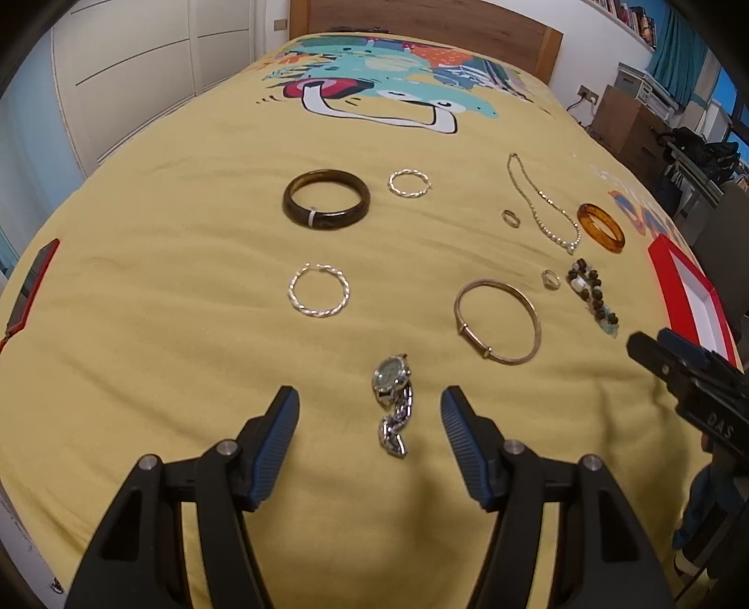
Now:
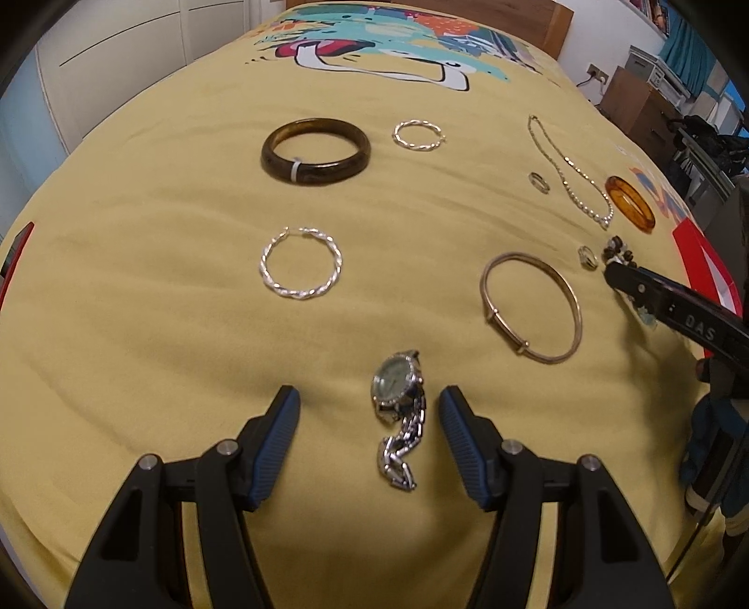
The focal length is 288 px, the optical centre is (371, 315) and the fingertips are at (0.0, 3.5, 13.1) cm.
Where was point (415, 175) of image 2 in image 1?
[406, 221]
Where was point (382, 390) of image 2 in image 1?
[380, 381]
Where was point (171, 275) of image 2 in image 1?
[215, 297]
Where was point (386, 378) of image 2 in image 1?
[384, 373]
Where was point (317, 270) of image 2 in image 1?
[331, 296]
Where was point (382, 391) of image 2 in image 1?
[380, 382]
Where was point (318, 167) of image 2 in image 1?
[330, 216]
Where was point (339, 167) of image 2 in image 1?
[346, 215]
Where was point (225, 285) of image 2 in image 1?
[261, 306]
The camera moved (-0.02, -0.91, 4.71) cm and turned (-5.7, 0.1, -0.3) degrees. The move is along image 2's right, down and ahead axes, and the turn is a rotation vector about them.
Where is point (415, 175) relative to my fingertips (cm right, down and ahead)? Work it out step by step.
In image 1: (406, 221)
Lens distortion: too large to triangulate
Depth ≈ 16.7 cm
Right of the camera ≈ 2.8 cm
Down from the camera ≈ -8.9 cm
Offset = (right, down, depth) − fingertips = (2.8, -8.9, 16.7) − (0.0, 3.5, 13.1) = (2.8, -12.4, 3.6) cm
Between the fingers? no
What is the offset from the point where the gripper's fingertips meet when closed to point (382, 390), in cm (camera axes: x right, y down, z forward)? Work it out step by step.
In image 1: (380, 381)
Lens distortion: small
Corrected for the turn = (380, 381) rotated by (5.7, -0.1, 0.3) degrees = (379, 351)
Shift in y = 351 − 390 = -39 px
Pixels from centre = 351 − 315 = 36 px
Depth = (focal length × move down − pixels from centre × move ahead) ÷ shift = (288 × (-0.91) − 36 × 4.71) ÷ (-39) = (-262.08 − 169.56) ÷ (-39) = -431.64 ÷ (-39) = 11.1 cm
Right of the camera = (x − centre x) × depth ÷ focal length = (382 − 371) × 11.1 ÷ 288 = 0.4 cm
Down from the camera = (y − centre y) × depth ÷ focal length = (390 − 315) × 11.1 ÷ 288 = 2.9 cm
Offset = (right, down, depth) − fingertips = (0.4, 2.9, 11.1) − (0.0, 3.5, 13.1) = (0.4, -0.6, -2.0) cm
Between the fingers? maybe
